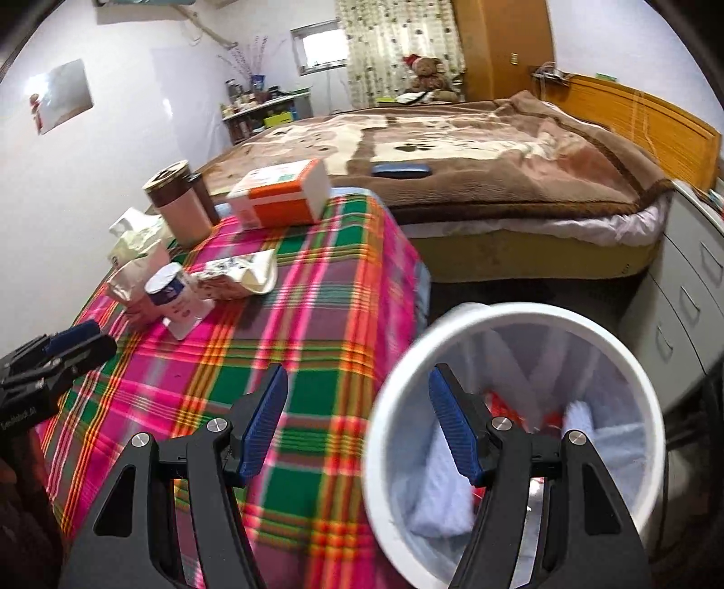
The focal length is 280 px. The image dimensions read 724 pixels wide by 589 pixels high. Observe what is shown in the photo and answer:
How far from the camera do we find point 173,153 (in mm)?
1437

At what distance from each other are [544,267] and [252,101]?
2.64 metres

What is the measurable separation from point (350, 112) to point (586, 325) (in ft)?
6.05

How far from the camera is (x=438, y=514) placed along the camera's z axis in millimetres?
146

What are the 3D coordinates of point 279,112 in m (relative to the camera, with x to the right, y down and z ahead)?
(-0.663, -1.668, 2.003)

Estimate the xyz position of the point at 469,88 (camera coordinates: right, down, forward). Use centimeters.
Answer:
(96.3, -177.1, 167.9)

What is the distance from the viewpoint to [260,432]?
8.0cm

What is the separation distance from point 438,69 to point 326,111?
1125mm

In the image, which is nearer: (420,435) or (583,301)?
(420,435)

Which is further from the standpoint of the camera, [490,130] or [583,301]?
[490,130]

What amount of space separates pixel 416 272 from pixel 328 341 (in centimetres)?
26.6

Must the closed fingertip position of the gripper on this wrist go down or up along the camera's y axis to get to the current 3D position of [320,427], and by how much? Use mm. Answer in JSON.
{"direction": "down", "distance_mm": 48}

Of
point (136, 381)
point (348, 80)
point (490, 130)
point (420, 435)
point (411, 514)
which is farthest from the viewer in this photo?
point (348, 80)

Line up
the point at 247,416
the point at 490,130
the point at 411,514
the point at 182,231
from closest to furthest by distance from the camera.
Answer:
1. the point at 247,416
2. the point at 411,514
3. the point at 182,231
4. the point at 490,130

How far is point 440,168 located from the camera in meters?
0.61

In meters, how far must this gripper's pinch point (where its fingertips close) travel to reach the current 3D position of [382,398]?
0.06

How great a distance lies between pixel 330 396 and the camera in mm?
188

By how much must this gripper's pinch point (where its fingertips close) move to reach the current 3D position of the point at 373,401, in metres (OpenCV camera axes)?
(0.012, 0.035, 0.062)

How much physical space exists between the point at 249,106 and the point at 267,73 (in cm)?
44.3

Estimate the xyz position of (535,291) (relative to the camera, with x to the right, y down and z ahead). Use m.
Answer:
(0.625, -0.034, 0.816)

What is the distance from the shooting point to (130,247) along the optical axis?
1.193 ft

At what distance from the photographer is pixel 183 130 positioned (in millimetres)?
1477

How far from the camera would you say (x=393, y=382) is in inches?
7.33

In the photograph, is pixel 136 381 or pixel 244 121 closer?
pixel 136 381

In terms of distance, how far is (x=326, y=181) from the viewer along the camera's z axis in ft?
1.26

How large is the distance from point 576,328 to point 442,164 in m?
0.59

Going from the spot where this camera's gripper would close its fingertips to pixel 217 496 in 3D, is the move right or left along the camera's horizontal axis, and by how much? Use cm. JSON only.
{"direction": "left", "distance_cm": 3.3}
